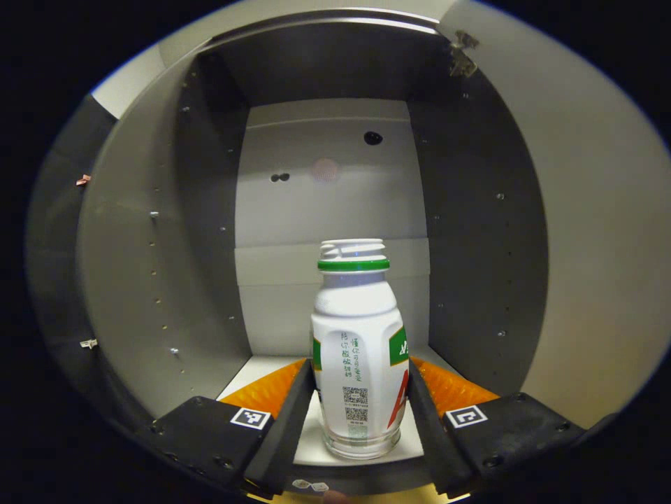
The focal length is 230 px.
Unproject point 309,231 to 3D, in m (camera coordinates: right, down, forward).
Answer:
(-0.046, -0.041, 0.389)

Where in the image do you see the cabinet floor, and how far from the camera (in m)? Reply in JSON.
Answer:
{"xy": [260, 371], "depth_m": 0.330}

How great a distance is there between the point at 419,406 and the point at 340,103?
22.66 inches

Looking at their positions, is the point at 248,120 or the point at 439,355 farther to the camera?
the point at 248,120

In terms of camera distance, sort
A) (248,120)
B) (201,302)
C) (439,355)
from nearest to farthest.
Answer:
1. (201,302)
2. (439,355)
3. (248,120)

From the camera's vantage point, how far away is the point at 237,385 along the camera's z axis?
271 mm

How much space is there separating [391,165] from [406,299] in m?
0.296

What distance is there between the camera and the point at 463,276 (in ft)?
0.903

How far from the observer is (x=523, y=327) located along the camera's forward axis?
146mm

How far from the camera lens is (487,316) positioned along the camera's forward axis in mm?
212

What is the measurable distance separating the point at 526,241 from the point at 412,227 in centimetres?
25.3

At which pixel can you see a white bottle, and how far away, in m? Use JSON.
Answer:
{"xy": [358, 350], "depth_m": 0.089}

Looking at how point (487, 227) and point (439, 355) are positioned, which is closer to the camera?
point (487, 227)

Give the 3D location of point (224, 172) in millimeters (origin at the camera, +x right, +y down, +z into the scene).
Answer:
(-195, -155, 332)

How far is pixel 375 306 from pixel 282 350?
364 mm

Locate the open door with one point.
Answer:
(595, 245)

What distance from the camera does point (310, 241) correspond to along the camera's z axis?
0.388m

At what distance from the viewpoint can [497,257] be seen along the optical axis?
199mm

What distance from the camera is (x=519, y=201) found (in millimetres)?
155

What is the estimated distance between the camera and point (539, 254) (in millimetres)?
133
